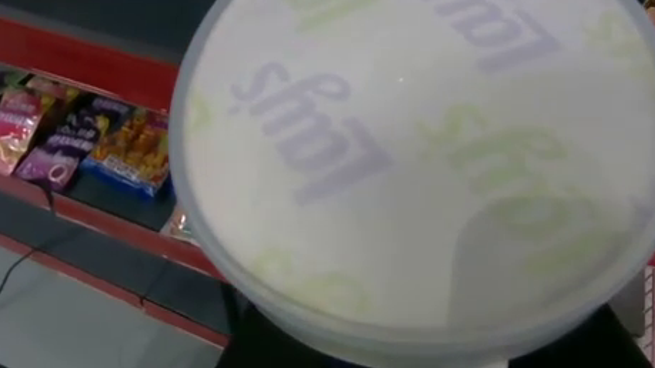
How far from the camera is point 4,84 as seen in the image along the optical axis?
98.7cm

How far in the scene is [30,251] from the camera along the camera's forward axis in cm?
127.4

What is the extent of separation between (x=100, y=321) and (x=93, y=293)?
82mm

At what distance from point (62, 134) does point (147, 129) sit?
6.72 inches

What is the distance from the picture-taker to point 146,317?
3.910 feet

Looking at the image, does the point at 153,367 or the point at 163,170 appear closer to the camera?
the point at 163,170

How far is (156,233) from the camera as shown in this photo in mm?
758

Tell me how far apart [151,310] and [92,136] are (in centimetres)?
49.1

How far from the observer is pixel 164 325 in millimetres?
1173

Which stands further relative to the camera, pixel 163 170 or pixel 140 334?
pixel 140 334

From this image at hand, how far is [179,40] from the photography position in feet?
1.16

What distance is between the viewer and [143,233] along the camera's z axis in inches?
30.34

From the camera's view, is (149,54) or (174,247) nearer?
(149,54)

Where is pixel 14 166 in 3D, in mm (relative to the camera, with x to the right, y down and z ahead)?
(-539, -31, 867)

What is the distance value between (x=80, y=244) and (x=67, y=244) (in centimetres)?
3.5

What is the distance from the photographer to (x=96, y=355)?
117.1 centimetres

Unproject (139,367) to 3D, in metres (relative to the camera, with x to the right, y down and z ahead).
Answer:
(-0.440, 0.432, 1.138)

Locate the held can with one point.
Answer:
(431, 147)
